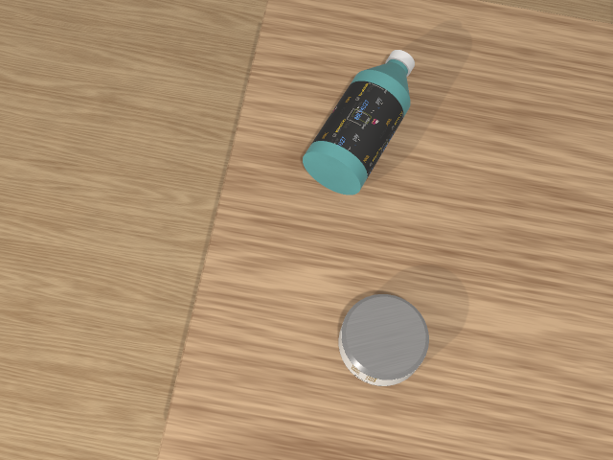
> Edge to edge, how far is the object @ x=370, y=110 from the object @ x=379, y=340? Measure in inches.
around 4.5 inches
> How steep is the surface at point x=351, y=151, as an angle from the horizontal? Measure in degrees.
around 19°
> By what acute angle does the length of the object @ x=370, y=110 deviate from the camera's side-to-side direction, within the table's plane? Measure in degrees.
around 61°
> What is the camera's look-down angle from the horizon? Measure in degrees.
around 66°
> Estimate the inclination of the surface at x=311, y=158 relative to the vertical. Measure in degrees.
around 0°
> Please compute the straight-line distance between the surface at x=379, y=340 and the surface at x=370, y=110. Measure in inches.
around 9.3 inches
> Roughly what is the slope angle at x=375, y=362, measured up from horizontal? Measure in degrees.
around 0°
